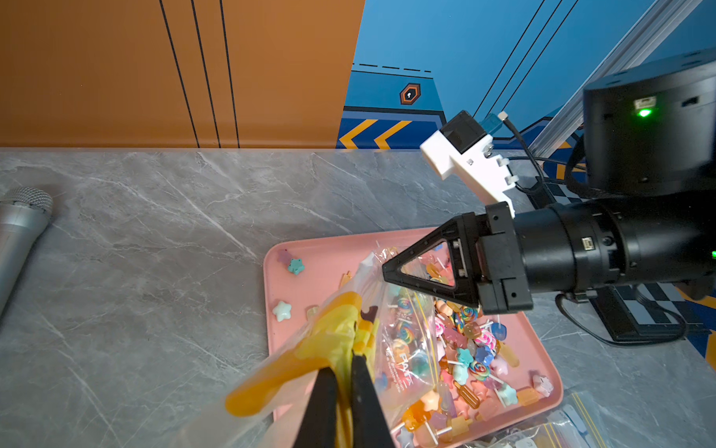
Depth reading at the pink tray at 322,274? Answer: 38.6 centimeters.
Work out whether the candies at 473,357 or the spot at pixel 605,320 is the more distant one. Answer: The spot at pixel 605,320.
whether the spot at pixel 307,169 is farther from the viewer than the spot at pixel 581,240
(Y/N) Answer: Y.
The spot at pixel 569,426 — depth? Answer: 31.3 centimeters.
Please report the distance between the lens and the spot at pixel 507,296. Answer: 16.9 centimeters.
